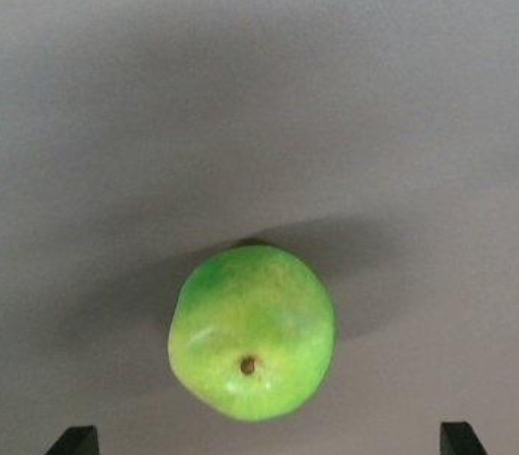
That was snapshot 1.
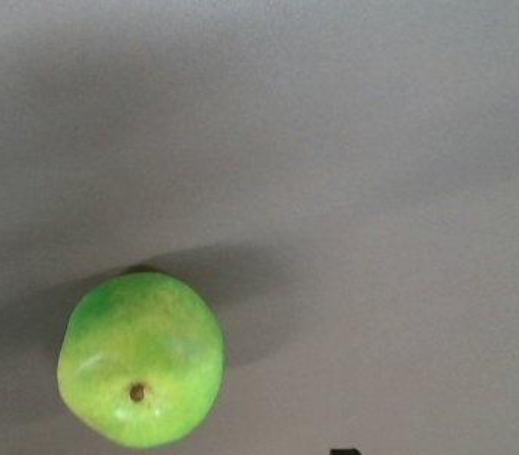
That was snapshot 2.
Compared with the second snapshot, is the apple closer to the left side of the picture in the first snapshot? No
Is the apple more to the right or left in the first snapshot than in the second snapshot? Right
